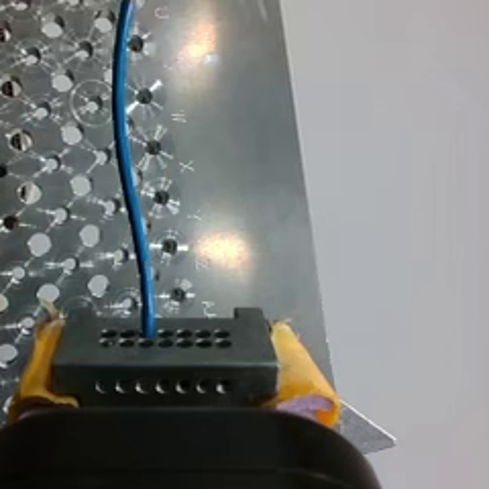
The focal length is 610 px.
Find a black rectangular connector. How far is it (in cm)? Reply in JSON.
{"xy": [208, 365], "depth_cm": 10.4}
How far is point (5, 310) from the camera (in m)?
0.23
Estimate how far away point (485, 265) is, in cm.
29.0
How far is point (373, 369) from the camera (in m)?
0.28
